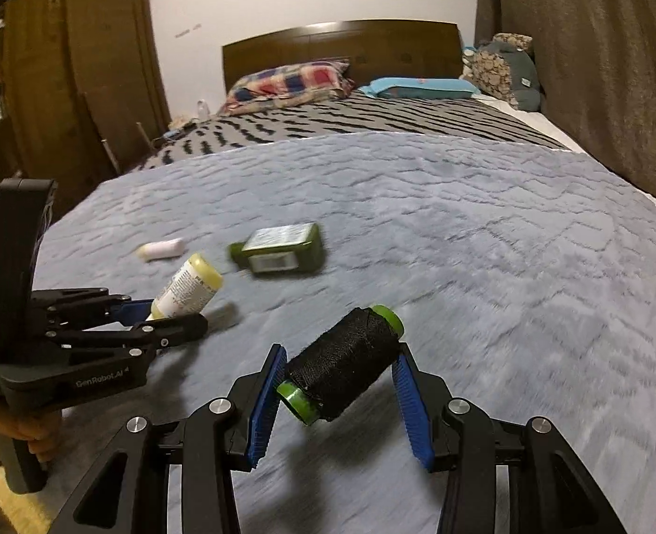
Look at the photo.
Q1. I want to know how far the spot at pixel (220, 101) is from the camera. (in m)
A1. 1.651

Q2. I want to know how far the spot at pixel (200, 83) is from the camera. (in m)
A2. 1.579

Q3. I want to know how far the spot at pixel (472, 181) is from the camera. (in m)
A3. 0.347

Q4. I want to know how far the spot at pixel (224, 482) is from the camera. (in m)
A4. 0.046

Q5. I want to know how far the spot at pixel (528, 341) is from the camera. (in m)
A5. 0.146

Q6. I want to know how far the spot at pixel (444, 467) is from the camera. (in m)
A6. 0.056

